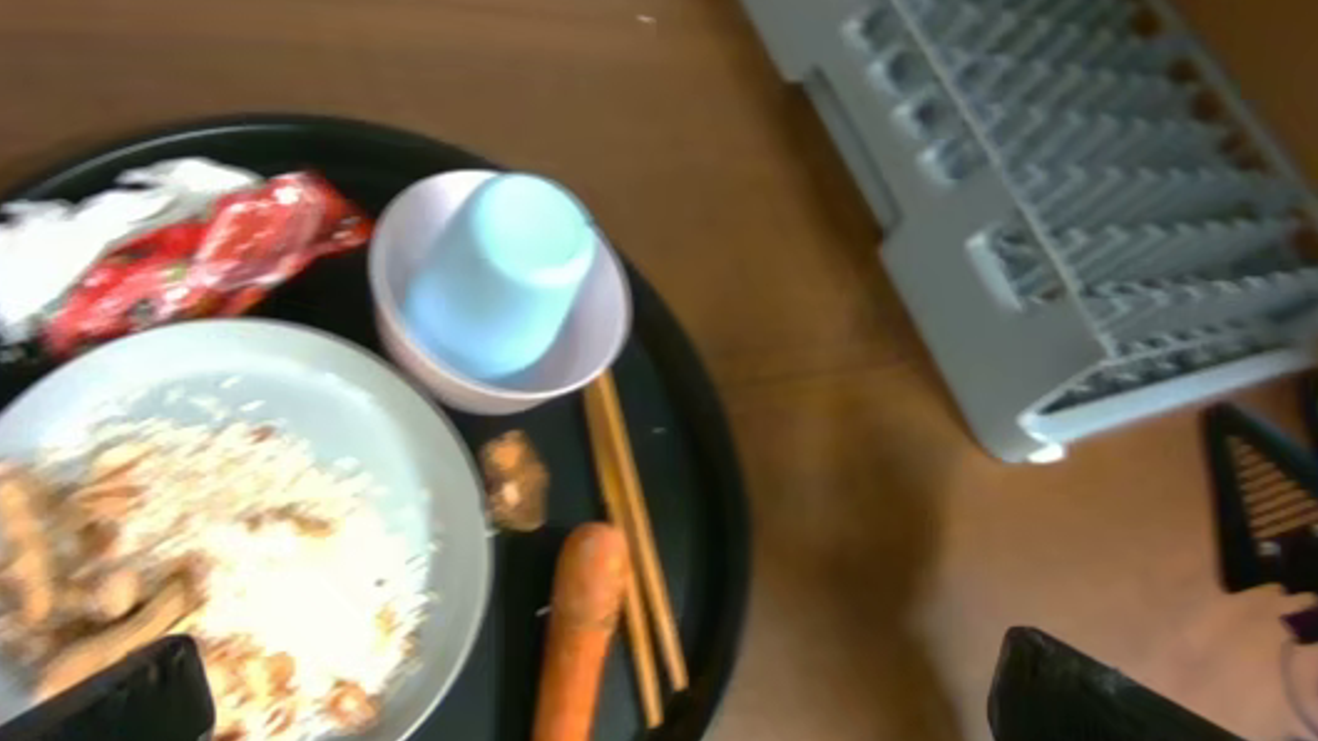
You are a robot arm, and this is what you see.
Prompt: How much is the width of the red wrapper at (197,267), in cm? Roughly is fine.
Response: 4 cm

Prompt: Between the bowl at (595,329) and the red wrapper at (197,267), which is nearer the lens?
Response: The red wrapper

